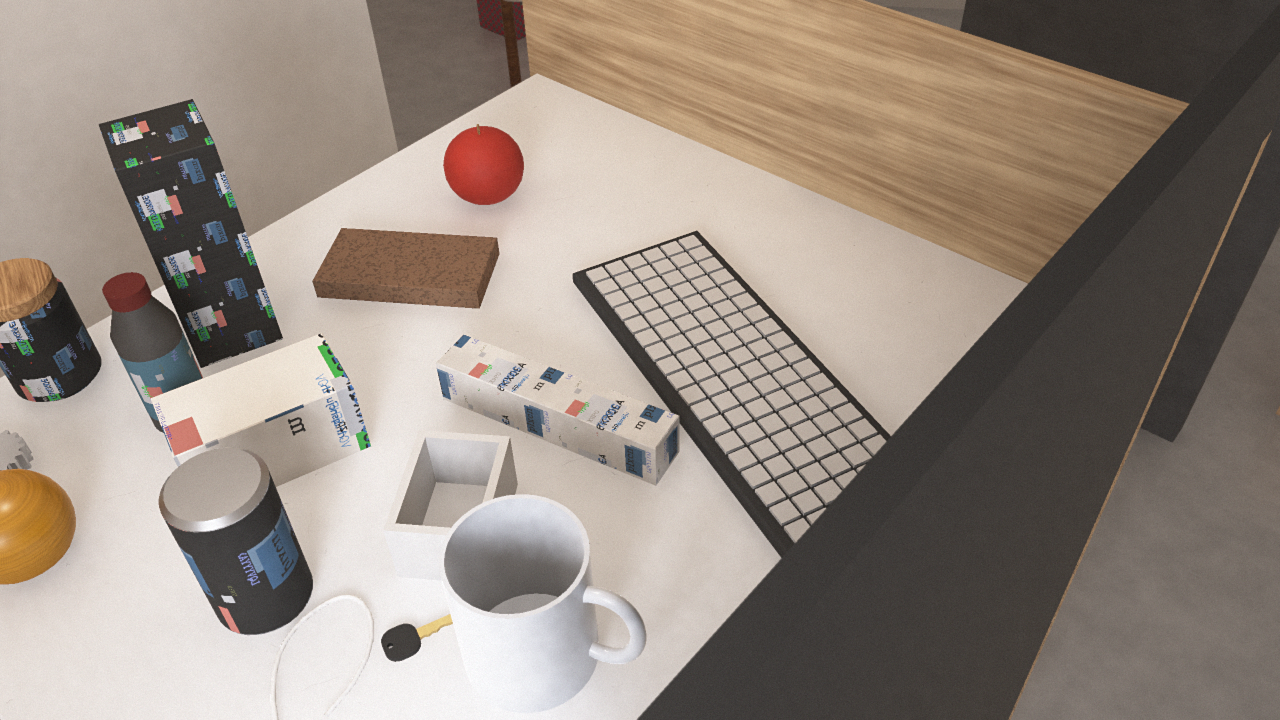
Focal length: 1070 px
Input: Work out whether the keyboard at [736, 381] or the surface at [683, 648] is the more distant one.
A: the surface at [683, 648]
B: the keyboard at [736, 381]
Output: B
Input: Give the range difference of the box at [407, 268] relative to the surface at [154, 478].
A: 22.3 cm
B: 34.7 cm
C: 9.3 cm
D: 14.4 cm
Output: D
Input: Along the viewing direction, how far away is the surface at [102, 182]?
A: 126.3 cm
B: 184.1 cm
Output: A
